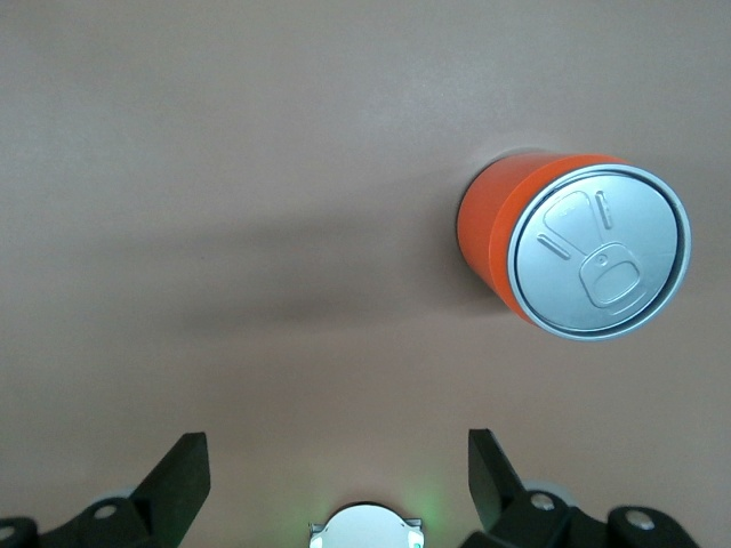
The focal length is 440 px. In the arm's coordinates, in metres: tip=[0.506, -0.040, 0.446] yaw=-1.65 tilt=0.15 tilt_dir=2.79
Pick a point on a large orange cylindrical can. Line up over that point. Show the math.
Large orange cylindrical can: at (571, 244)
Spot straight below the gripper: (369, 233)
Offset right in the picture ≈ 0.187 m
Offset up in the picture ≈ 0.023 m (measured parallel to the ground, though from here the point appears below the landing spot)
Picture right, in the arm's axes = (cos(yaw), sin(yaw)) = (cos(-1.65), sin(-1.65)) = (-0.079, -0.997)
Picture up, in the arm's axes = (-sin(yaw), cos(yaw)) = (0.997, -0.079)
Move = offset right * picture right + offset up * picture up = 0.187 * (-0.079, -0.997) + 0.023 * (0.997, -0.079) = (0.008, -0.188) m
Goal = tip + move = (0.506, -0.040) + (0.008, -0.188) = (0.514, -0.228) m
Length of the move = sqrt(0.008^2 + (-0.188)^2) = 0.188 m
Already lined up (within 0.02 m)? 0.188 >= 0.02, so no
